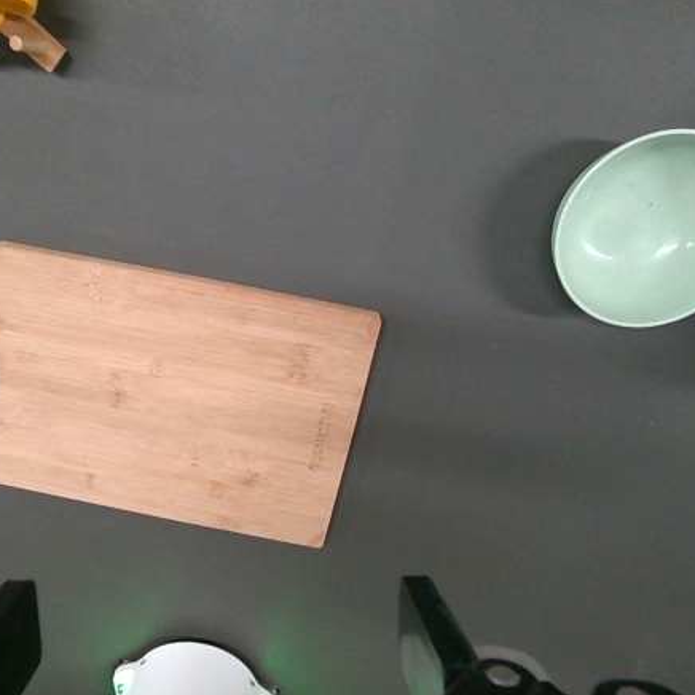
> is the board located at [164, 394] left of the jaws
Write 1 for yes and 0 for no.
1
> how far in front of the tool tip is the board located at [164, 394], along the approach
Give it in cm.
39.1 centimeters.
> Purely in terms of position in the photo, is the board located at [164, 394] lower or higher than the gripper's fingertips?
Higher.
